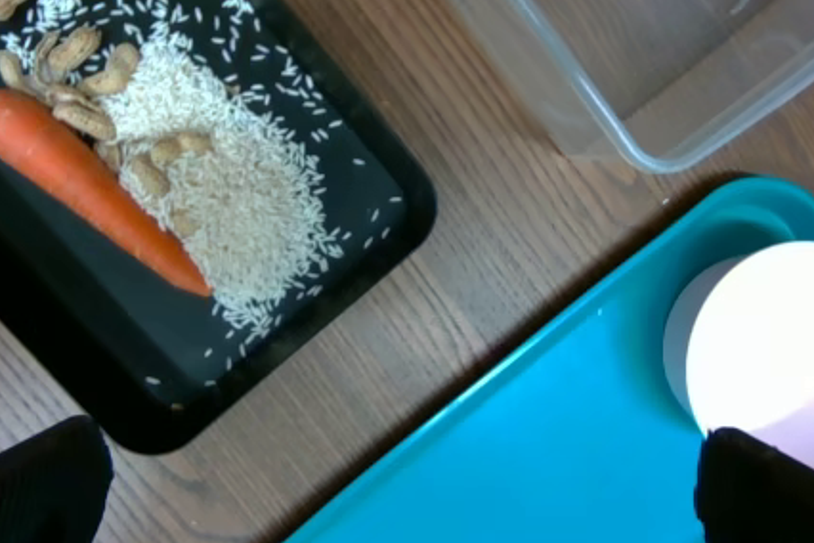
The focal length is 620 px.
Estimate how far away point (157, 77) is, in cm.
30.2
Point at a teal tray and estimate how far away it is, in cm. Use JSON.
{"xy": [537, 482], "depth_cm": 33.7}
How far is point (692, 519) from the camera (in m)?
0.346
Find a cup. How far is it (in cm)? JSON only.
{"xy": [788, 337], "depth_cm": 33.2}
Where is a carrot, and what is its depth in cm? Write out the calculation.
Location: (31, 142)
Endpoints: (78, 213), (114, 174)
Apparent size = sqrt((114 - 78)**2 + (213 - 174)**2) = 53 px
Real size ~ 2.4 cm
Depth = focal length * real size / apparent size = 620 * 2.4 / 53 = 28.1 cm
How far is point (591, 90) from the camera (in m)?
0.231
